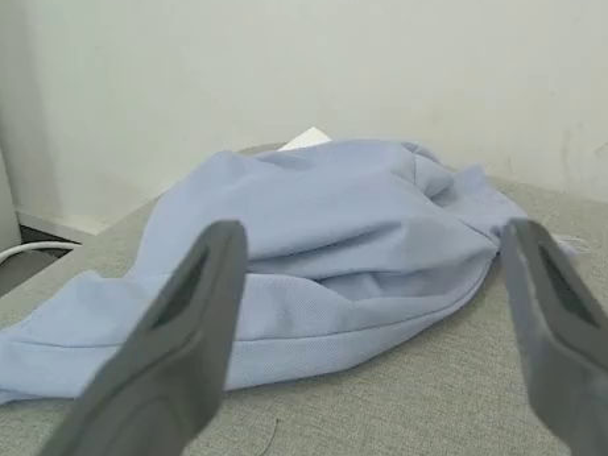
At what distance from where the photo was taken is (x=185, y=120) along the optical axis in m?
0.872

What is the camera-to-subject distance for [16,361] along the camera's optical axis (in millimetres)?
324

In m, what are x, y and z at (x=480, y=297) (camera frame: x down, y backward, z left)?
(0.039, -0.362, -0.098)

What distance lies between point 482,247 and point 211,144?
1.865ft

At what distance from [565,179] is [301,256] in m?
0.425

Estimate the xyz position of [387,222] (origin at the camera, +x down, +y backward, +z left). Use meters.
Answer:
(-0.002, -0.327, -0.041)

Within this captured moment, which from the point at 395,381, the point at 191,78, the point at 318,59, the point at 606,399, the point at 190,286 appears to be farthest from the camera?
the point at 191,78

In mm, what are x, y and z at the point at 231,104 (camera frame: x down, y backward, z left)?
(-153, -823, 91)

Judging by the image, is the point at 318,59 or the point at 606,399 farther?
the point at 318,59

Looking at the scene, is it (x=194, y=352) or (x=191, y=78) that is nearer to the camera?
(x=194, y=352)

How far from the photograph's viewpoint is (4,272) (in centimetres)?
109.5

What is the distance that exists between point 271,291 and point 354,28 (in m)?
0.451

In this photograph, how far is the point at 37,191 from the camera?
1094 mm

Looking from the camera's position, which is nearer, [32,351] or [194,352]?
[194,352]

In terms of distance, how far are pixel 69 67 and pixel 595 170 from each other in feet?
2.299

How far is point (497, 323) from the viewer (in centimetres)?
34.2

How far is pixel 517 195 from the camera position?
487 millimetres

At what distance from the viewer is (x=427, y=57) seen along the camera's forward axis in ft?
2.185

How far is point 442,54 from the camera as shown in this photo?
2.155ft

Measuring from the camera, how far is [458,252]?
0.344m

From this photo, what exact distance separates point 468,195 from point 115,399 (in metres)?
0.428

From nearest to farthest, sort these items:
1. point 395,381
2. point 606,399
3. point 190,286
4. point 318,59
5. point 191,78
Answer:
point 606,399 → point 190,286 → point 395,381 → point 318,59 → point 191,78

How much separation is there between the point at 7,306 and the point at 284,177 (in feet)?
0.574
